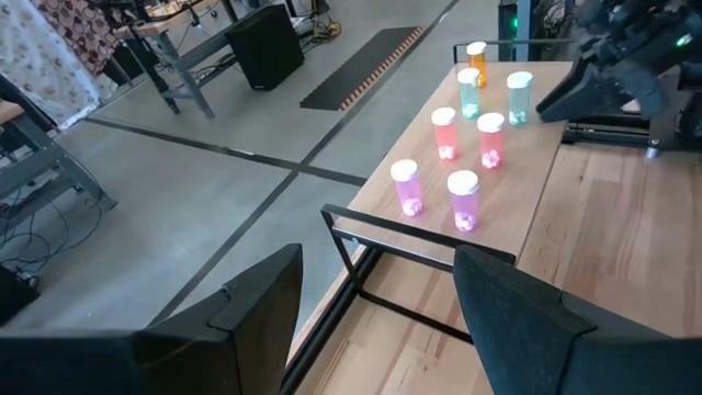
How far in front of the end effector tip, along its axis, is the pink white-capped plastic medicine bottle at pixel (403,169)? Roughly 0.255 meters.
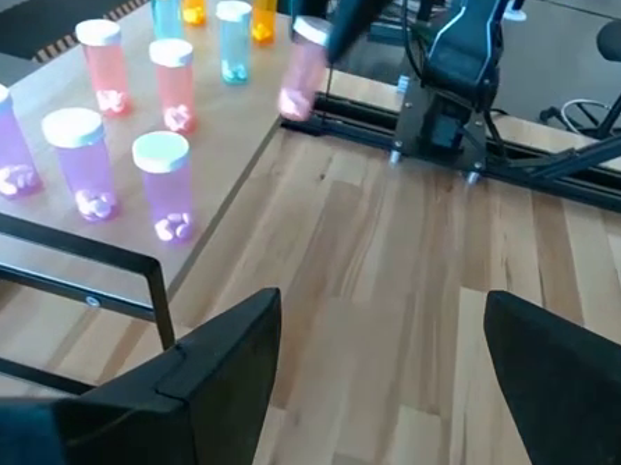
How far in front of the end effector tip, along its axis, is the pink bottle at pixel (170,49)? Roughly 0.225 meters.
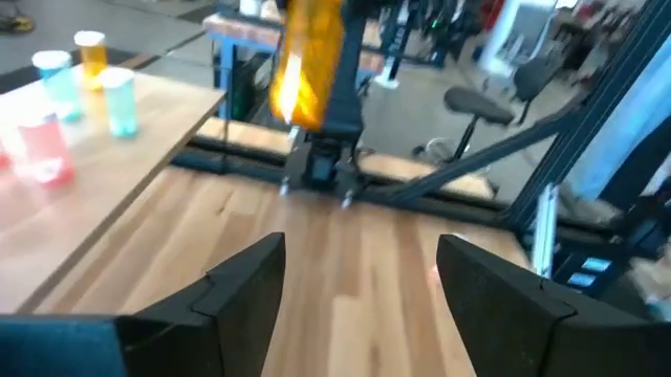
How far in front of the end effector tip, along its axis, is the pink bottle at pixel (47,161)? Roughly 0.161 meters.
